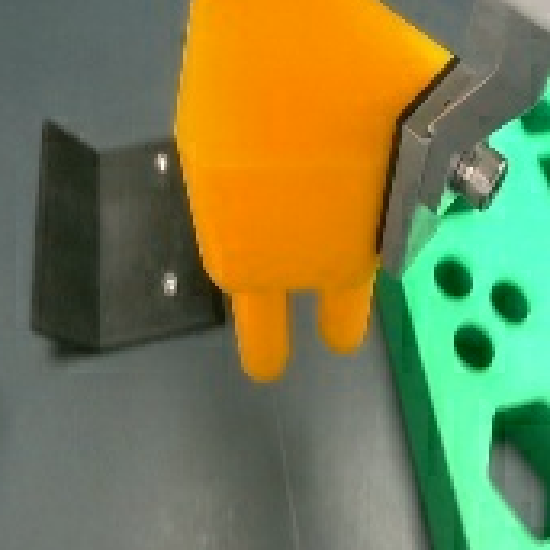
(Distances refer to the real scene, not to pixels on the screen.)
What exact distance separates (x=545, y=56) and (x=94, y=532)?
0.27 m

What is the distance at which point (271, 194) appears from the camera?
0.408 feet

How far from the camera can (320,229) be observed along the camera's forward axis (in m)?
0.13

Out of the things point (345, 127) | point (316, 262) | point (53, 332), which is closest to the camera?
point (345, 127)

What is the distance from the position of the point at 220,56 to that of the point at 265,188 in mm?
32

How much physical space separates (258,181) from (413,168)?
0.04 m

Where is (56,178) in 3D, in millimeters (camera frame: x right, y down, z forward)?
(-140, -47, 323)

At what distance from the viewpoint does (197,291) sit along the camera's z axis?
0.32 m

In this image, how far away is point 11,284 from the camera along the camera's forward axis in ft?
1.08

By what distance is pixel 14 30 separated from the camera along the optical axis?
425 millimetres

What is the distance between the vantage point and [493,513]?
0.751ft

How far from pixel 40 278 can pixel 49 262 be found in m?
0.01

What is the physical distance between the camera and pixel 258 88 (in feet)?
0.42

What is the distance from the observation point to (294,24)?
0.450 feet

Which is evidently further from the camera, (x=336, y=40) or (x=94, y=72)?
(x=94, y=72)

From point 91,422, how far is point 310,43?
0.23 metres

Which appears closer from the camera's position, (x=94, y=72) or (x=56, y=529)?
(x=56, y=529)

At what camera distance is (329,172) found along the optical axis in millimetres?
119

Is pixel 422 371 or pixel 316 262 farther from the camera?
pixel 422 371

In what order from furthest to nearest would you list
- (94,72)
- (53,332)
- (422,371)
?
(94,72)
(53,332)
(422,371)

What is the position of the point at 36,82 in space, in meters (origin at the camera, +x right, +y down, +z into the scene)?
(-0.191, -0.116, 0.401)

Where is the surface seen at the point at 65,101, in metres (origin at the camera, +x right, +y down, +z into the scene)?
(-0.164, -0.103, 0.393)

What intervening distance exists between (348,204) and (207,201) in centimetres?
3.6
